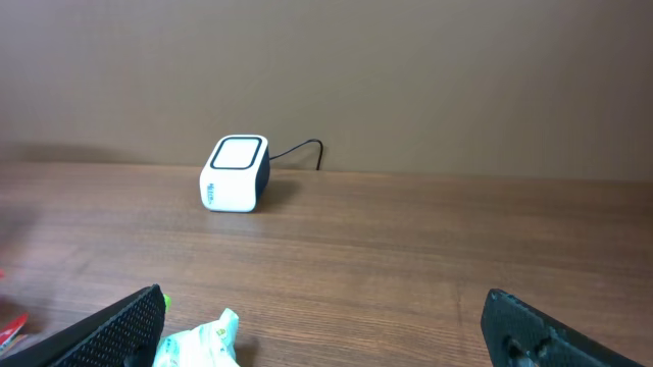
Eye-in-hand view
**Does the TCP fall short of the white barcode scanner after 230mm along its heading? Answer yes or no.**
yes

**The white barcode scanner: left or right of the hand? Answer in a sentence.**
From the hand's current position, the white barcode scanner is to the left.

